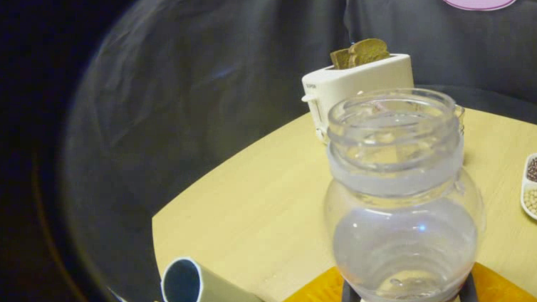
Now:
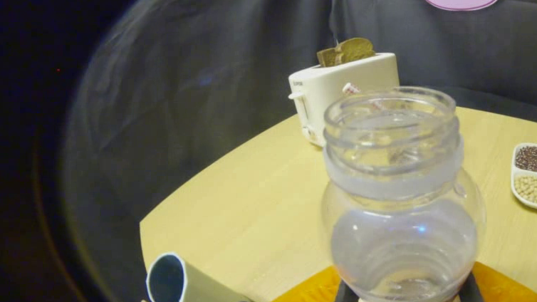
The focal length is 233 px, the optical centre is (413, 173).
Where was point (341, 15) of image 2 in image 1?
[356, 12]
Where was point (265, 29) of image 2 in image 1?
[278, 26]
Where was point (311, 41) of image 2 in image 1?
[326, 38]
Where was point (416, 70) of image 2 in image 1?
[432, 70]
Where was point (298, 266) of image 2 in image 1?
[308, 269]
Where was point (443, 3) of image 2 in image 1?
[459, 2]
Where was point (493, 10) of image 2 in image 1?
[511, 11]
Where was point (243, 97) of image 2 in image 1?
[257, 95]
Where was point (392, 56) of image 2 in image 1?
[406, 58]
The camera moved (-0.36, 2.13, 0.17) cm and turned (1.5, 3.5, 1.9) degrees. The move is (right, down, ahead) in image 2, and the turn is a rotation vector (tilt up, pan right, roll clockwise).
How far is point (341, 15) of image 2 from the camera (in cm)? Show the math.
Match in image 1: (356, 12)
Lens distortion: too large to triangulate
Depth by eye ≈ 68.0 cm
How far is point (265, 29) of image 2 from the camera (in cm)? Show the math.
Match in image 1: (278, 26)
Lens distortion: too large to triangulate
Depth by eye ≈ 49.7 cm
